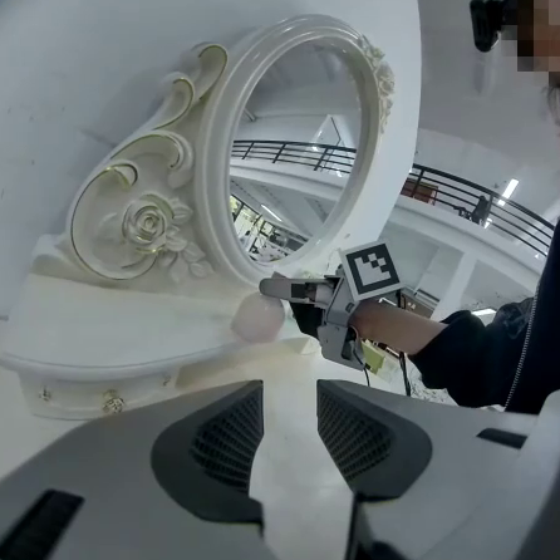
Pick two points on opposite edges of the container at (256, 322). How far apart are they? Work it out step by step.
True span ≈ 7.2 cm
Edges: (237, 308), (280, 329)
Apparent span = √((280 - 237)² + (329 - 308)²) = 48 px
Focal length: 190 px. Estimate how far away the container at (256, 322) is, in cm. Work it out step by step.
Distance from the camera = focal length × true span / apparent span = 190 × 7.2 / 48 = 28.5 cm
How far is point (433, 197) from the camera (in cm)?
260.2
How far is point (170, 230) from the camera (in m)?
0.212
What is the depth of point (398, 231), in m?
2.949
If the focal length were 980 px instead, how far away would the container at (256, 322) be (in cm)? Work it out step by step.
Distance from the camera = focal length × true span / apparent span = 980 × 7.2 / 48 = 147.0 cm
